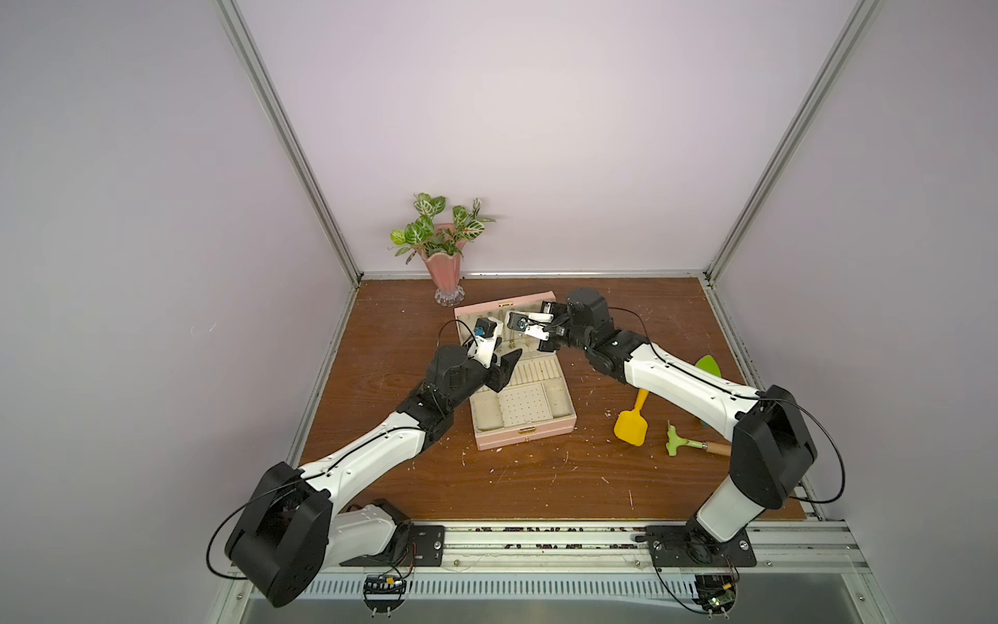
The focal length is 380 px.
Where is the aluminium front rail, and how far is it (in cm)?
(477, 545), 76.9 cm
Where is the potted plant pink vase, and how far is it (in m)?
(441, 246), 1.034 m
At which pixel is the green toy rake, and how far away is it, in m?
(674, 440), 0.888 m
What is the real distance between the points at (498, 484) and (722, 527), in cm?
43.1
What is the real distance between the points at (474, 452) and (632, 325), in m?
0.58
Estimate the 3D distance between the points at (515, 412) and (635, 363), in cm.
36.6
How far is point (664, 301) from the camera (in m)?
1.17
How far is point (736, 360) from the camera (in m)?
1.05
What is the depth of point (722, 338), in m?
1.08
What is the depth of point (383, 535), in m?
0.62
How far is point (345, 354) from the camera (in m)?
1.06
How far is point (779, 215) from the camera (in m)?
0.96
